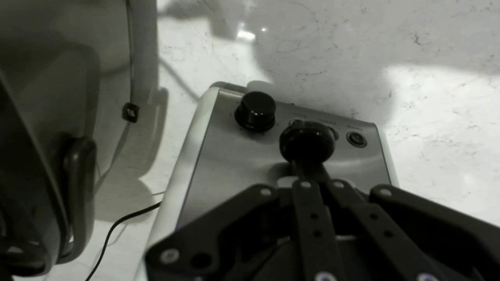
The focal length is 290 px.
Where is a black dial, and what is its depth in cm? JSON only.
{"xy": [254, 114], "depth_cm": 19.3}
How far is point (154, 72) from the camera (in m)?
0.252
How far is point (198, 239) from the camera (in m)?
0.092
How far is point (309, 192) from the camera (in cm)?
12.0
